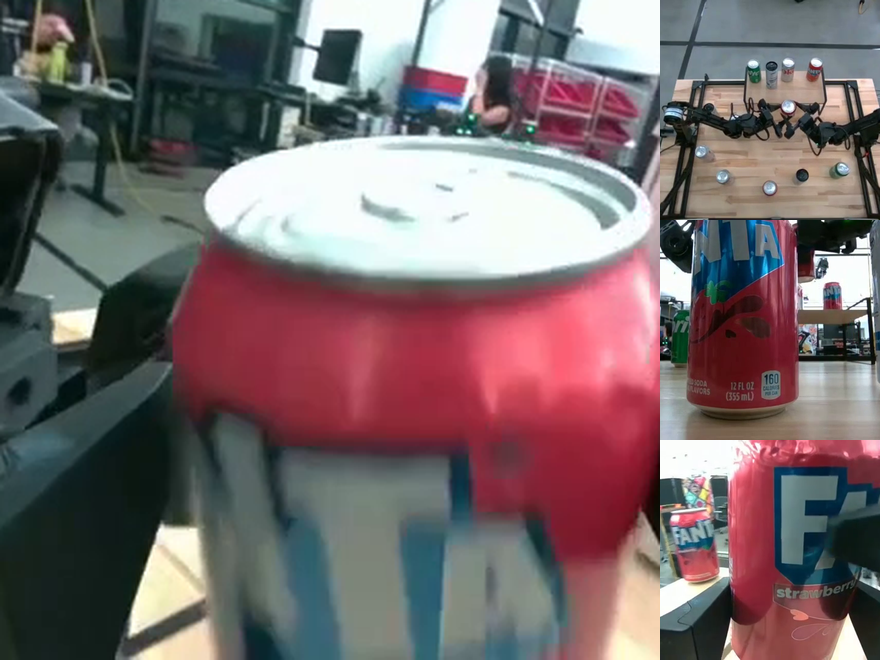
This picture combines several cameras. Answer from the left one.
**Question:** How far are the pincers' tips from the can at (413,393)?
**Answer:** 0.045 meters

